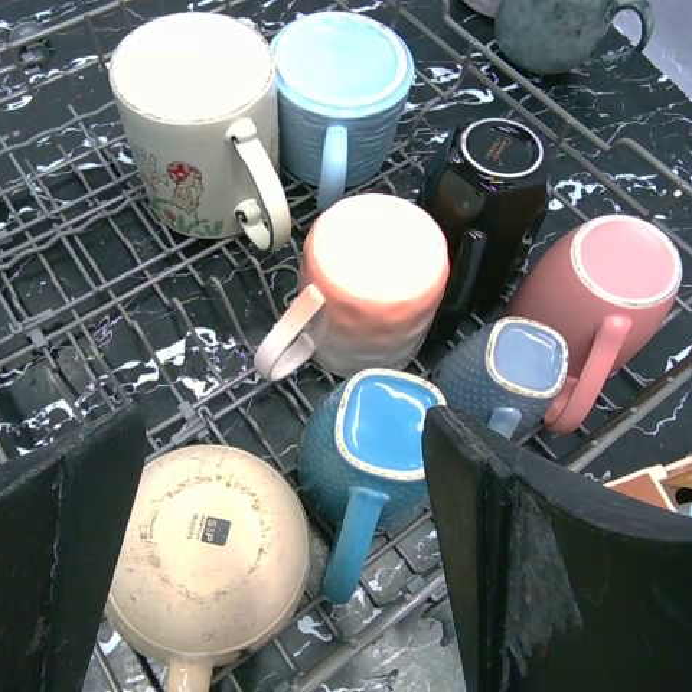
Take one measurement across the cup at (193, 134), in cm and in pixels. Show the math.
Physical size ≈ 9.3 cm
Edges: (129, 141), (277, 126)
Size in the image = √((277 - 129)² + (141 - 126)²) = 149 px
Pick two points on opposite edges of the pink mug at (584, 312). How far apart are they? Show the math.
Physical size ≈ 7.1 cm
Edges: (533, 270), (634, 353)
Size in the image = √((634 - 533)² + (353 - 270)²) = 131 px
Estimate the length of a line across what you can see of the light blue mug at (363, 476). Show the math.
Physical size ≈ 11.2 cm
Edges: (341, 601), (382, 370)
Size in the image = √((382 - 341)² + (601 - 370)²) = 235 px
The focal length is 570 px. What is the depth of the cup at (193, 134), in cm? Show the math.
Depth = focal length · physical size / size in the image = 570 · 9.3 / 149 = 35.6 cm
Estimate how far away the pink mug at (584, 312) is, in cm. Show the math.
Depth = focal length · physical size / size in the image = 570 · 7.1 / 131 = 30.9 cm
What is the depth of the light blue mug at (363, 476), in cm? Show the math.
Depth = focal length · physical size / size in the image = 570 · 11.2 / 235 = 27.2 cm
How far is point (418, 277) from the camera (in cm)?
30.4
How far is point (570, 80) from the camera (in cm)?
52.6
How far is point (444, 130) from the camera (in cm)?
49.3
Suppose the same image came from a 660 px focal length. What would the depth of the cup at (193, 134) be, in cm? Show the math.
Depth = focal length · physical size / size in the image = 660 · 9.3 / 149 = 41.2 cm
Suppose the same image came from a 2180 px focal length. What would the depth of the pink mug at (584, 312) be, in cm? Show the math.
Depth = focal length · physical size / size in the image = 2180 · 7.1 / 131 = 118.2 cm
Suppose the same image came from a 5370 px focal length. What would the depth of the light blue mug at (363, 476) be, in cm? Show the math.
Depth = focal length · physical size / size in the image = 5370 · 11.2 / 235 = 255.9 cm
